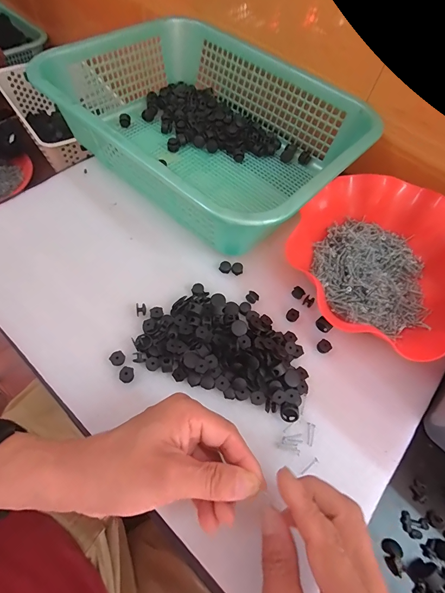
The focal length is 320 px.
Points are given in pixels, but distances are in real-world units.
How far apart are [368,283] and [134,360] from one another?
0.863ft

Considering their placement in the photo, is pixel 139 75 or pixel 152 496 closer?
pixel 152 496

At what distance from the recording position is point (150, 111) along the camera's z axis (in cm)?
50.5

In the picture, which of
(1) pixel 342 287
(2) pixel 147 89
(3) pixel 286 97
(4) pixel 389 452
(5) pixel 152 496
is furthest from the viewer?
(2) pixel 147 89

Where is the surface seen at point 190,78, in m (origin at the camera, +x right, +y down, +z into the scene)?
(-0.055, -0.380, 0.550)

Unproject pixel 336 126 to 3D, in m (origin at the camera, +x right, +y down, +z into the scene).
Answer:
(0.160, -0.240, 0.450)

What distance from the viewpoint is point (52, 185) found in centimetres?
42.1

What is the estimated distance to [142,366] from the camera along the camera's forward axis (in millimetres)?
320

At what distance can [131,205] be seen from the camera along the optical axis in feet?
1.383

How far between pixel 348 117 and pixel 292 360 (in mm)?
336

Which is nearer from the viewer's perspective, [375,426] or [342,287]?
[375,426]

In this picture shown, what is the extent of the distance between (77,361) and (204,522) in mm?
187

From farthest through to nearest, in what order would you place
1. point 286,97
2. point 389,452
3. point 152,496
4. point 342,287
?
point 286,97 > point 342,287 > point 389,452 > point 152,496

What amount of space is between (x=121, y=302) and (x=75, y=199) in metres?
0.160

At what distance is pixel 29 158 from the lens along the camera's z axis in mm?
722

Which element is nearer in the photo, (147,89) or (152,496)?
(152,496)

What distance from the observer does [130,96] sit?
0.512 m

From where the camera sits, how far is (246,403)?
0.316 m

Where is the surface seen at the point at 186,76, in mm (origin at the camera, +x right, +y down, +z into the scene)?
(-62, -381, 546)

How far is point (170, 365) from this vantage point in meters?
0.313

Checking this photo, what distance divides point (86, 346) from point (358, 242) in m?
0.330

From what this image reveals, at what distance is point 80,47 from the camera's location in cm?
42.5

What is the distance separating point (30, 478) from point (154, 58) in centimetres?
59.0
